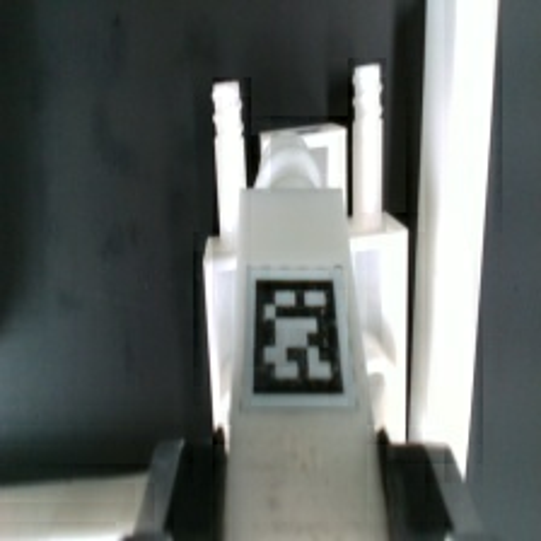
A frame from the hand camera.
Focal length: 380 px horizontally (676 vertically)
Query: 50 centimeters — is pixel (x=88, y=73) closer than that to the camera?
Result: Yes
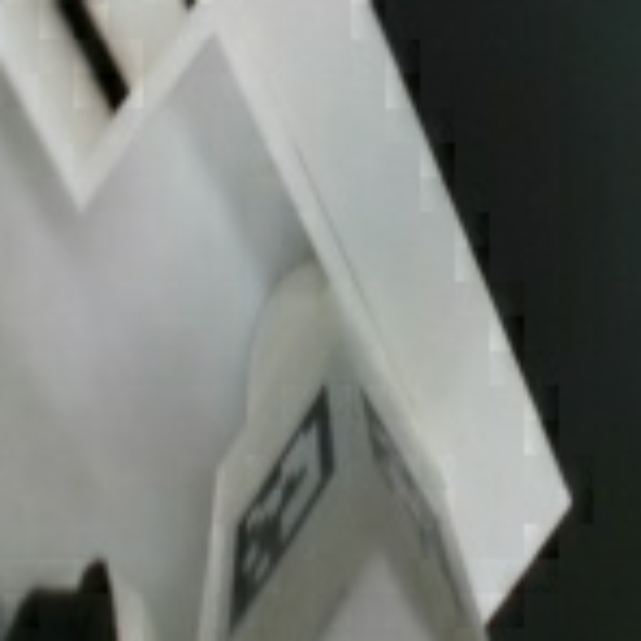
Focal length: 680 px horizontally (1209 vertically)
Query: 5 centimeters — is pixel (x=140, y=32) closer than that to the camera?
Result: No
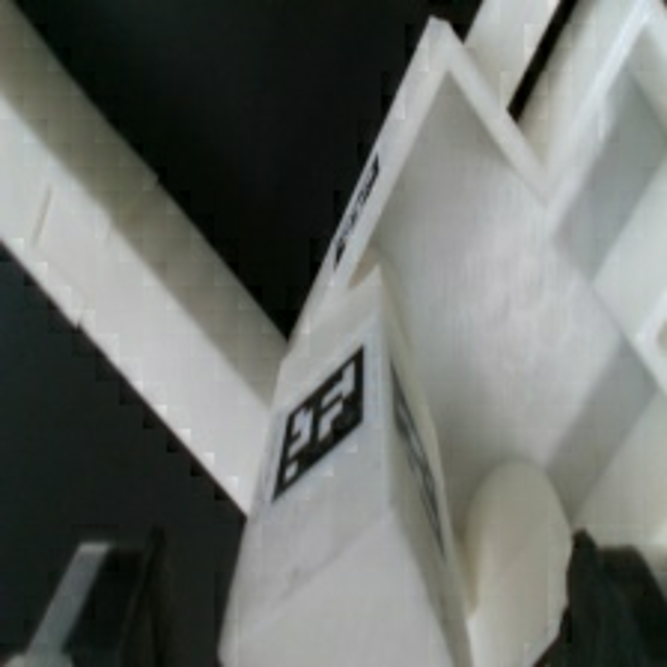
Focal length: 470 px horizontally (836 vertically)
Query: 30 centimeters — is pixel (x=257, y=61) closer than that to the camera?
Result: Yes
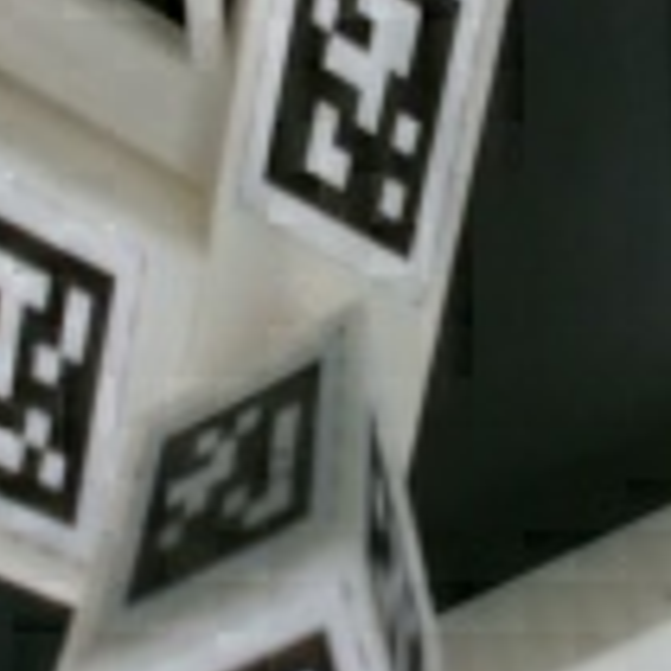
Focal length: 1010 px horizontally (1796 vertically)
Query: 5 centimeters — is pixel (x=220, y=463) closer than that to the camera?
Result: No
